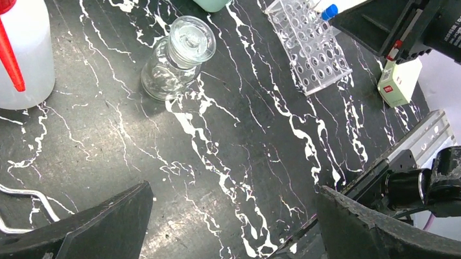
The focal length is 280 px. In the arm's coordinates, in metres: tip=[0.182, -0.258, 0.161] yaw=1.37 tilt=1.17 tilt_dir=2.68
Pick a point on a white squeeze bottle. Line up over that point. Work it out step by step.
White squeeze bottle: at (13, 55)
Going straight down, the gripper lands at: (154, 204)
Error right in the picture: about -0.103 m
Error up in the picture: about 0.053 m
Picture right, in the arm's axes = (cos(yaw), sin(yaw)) = (cos(1.37), sin(1.37)) = (0.199, 0.980)
Picture up, in the arm's axes = (-sin(yaw), cos(yaw)) = (-0.980, 0.199)
Move = error right * picture right + error up * picture up = -0.103 * (0.199, 0.980) + 0.053 * (-0.980, 0.199) = (-0.072, -0.090) m
Target = tip + move = (0.182, -0.258) + (-0.072, -0.090) = (0.110, -0.348) m
Length of the move = sqrt((-0.072)^2 + (-0.090)^2) = 0.115 m
Already lined up (within 0.02 m)? 0.115 >= 0.02, so no
